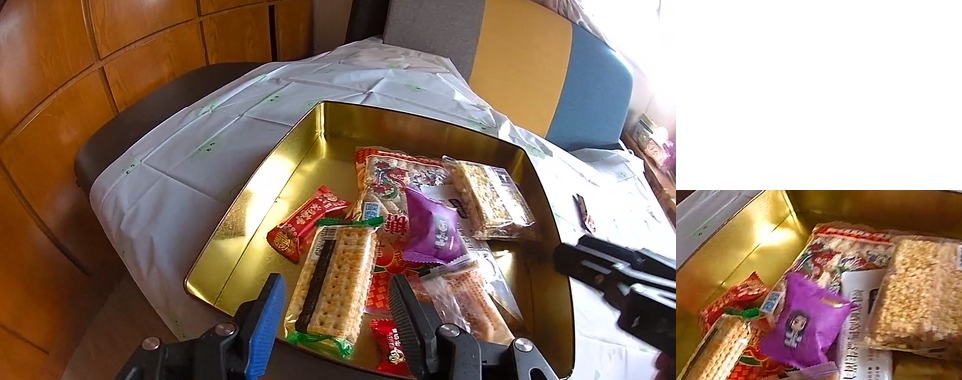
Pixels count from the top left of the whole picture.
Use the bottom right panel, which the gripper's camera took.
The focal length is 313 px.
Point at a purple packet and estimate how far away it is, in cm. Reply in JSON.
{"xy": [805, 327], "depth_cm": 19.9}
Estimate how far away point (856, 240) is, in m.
0.29
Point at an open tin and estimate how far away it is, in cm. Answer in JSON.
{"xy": [785, 205], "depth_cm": 35.5}
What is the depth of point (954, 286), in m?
0.20
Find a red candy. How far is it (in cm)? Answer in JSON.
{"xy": [734, 297], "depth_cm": 27.2}
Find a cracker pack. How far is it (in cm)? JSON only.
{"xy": [714, 362], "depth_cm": 21.0}
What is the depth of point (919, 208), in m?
0.27
